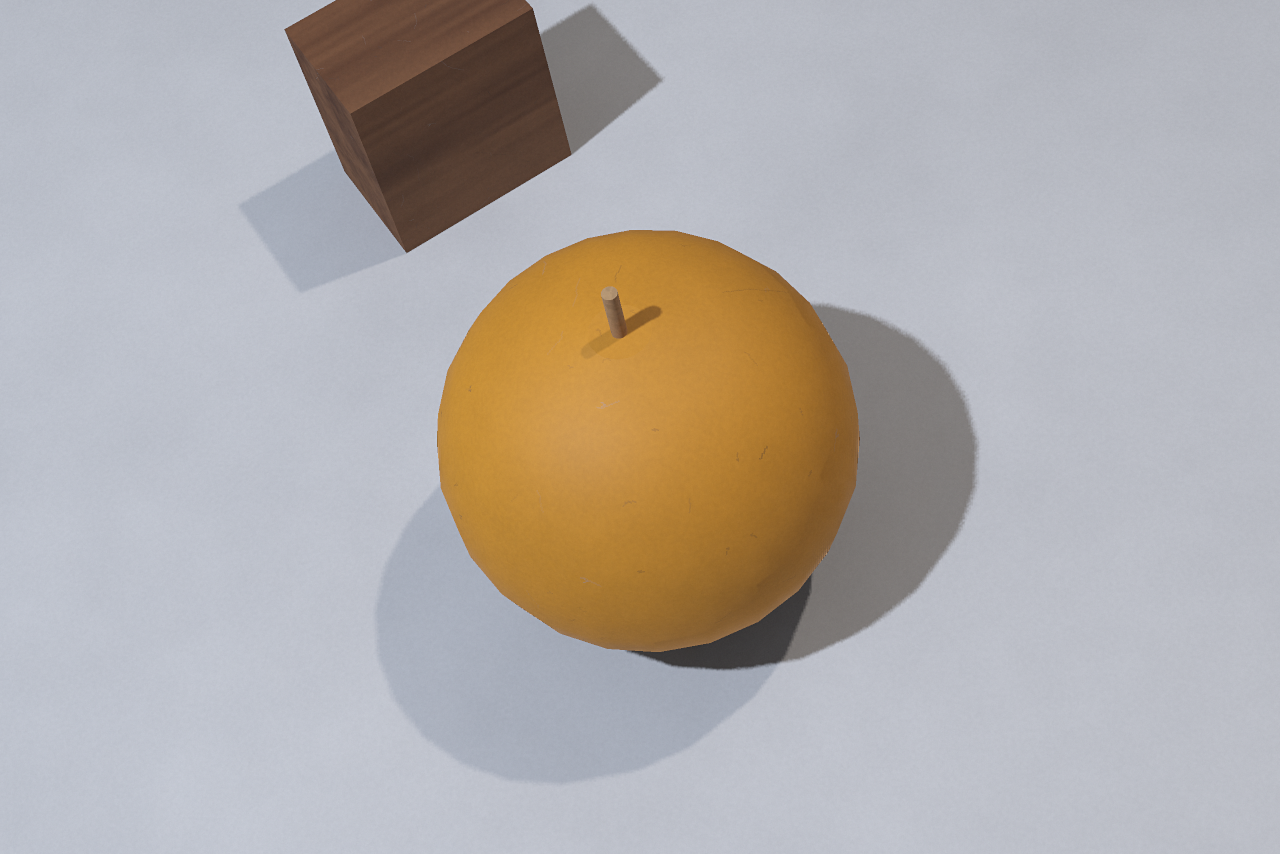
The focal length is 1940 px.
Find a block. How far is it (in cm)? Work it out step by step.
Location: (432, 104)
Edges: (333, 142), (544, 53)
Size in pixels = √((544 − 333)² + (142 − 53)²) = 229 px
Actual size ≈ 4.7 cm
Depth = focal length × actual size ÷ size in pixels = 1940 × 4.7 ÷ 229 = 39.8 cm
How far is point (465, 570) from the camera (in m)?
0.351
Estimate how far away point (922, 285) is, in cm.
36.9
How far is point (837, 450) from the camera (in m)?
0.304
